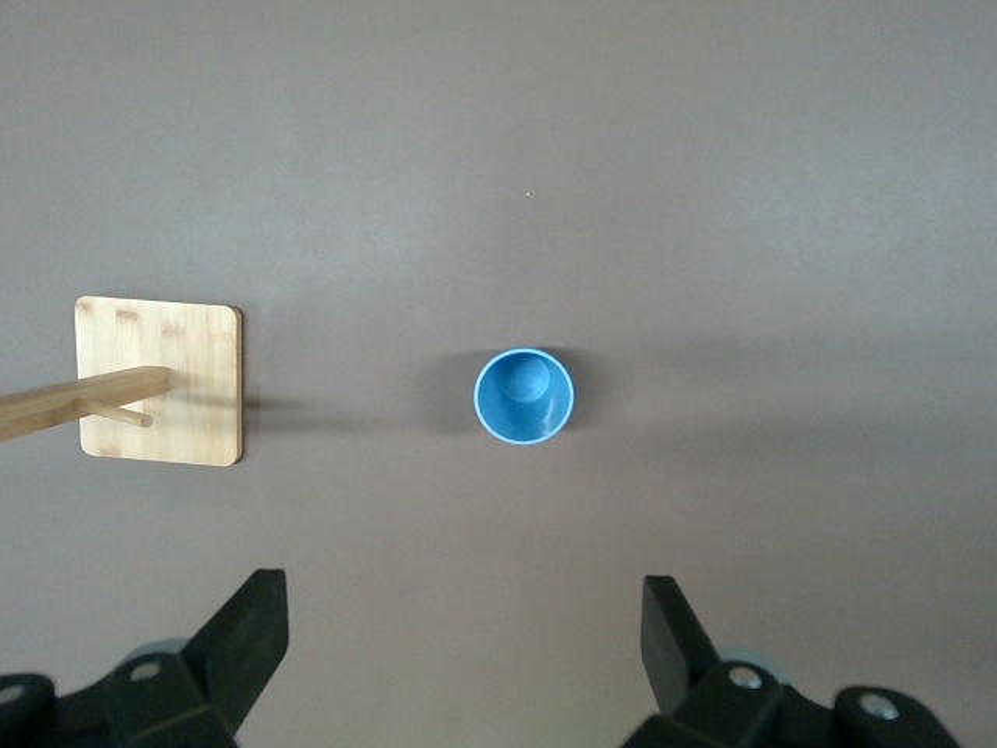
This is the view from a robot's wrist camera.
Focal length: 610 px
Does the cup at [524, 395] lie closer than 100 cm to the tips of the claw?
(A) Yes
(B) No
(A) Yes
